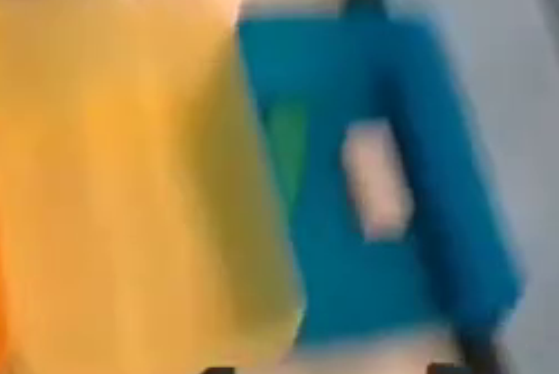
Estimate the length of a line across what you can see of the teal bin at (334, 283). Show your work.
True size ≈ 18.7 cm
Edges: (349, 8), (412, 326)
Apparent size = √((412 - 349)² + (326 - 8)²) = 324 px
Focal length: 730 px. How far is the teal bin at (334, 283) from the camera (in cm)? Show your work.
Depth = focal length × true size / apparent size = 730 × 18.7 / 324 = 42.1 cm
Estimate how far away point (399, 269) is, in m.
0.43
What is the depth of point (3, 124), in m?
0.38
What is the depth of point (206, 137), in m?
0.41
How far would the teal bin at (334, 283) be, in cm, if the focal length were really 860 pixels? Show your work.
Depth = focal length × true size / apparent size = 860 × 18.7 / 324 = 49.6 cm
